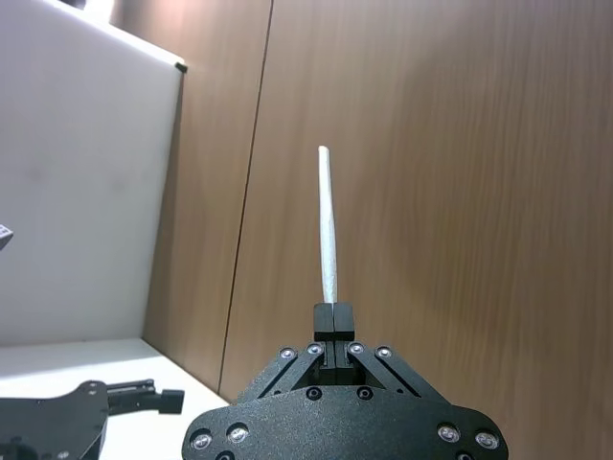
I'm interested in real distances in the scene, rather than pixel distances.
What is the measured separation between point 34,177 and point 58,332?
12.69 inches

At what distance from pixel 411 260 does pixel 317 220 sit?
0.16m

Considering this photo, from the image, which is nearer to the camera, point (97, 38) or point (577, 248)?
point (577, 248)

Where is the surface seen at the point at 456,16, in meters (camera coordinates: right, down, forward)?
(0.158, -0.224, 0.395)

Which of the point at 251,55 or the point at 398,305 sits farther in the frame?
the point at 251,55

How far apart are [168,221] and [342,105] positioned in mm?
554

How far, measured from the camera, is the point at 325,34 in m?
0.55

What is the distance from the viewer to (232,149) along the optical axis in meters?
0.71

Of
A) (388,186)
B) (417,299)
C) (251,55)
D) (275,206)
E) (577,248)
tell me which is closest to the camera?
(577,248)

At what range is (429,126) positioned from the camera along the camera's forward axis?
405 millimetres

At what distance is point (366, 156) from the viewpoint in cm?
46.7

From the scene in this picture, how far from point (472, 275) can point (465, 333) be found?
5.4cm

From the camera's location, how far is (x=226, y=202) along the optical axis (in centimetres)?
70.3

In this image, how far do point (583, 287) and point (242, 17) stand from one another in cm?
73.0

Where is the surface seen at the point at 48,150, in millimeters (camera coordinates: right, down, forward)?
(-521, -158, 754)

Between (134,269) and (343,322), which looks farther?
(134,269)

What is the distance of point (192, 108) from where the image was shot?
871 millimetres

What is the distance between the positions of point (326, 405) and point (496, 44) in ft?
1.26

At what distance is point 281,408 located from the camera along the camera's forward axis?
0.361ft

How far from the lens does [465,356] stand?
1.139 ft

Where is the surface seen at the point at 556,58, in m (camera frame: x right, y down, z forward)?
(0.214, -0.146, 0.321)

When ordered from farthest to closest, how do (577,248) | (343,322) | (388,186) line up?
(388,186)
(577,248)
(343,322)

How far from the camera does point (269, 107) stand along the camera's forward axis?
0.63 meters
